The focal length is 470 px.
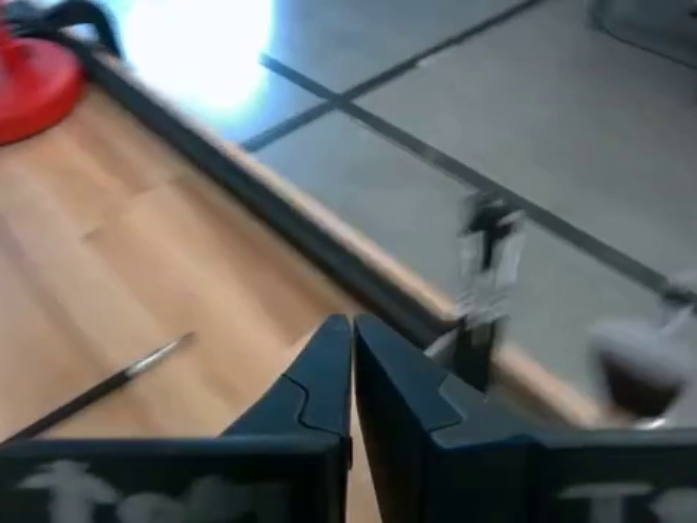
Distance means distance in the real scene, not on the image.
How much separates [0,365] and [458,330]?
0.245m

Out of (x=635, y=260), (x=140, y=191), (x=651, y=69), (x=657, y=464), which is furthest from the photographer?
(x=651, y=69)

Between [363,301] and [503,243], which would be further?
[363,301]

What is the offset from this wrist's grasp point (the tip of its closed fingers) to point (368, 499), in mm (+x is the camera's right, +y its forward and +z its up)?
(6, 110, -92)

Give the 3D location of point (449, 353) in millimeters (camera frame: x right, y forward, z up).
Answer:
(38, 185, -35)

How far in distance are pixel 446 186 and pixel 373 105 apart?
1.749 ft

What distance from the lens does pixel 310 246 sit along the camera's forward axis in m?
0.300

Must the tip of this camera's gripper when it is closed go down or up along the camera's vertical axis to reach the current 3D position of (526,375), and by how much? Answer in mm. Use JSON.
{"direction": "down", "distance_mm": 40}

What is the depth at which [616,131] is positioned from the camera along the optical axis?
6.195 feet

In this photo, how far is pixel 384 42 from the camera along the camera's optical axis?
2284mm

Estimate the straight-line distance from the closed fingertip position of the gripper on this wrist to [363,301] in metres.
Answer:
0.175

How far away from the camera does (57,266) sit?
292 mm

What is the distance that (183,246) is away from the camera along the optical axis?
309 mm

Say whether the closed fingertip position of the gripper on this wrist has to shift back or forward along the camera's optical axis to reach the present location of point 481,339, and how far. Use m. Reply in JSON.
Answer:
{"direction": "forward", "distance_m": 0.071}

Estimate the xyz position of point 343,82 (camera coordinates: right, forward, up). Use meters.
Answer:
(-0.026, 2.039, 0.776)

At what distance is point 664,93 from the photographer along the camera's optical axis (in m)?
2.078

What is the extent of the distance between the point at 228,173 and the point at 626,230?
5.072ft

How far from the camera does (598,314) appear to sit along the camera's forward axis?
133.8 centimetres

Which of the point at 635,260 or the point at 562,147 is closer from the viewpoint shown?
the point at 635,260

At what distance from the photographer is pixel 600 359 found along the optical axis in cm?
15.4

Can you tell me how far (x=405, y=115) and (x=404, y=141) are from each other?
0.576 feet

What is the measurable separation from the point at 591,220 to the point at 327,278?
1.505 meters

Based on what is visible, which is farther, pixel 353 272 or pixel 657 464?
pixel 353 272

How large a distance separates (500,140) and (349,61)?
0.800m

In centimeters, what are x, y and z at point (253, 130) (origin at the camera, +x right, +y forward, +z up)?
(-36.8, 179.1, 50.6)

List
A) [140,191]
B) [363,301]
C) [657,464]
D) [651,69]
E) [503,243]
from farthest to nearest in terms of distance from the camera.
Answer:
[651,69], [140,191], [363,301], [503,243], [657,464]

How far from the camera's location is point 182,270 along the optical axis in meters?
0.296
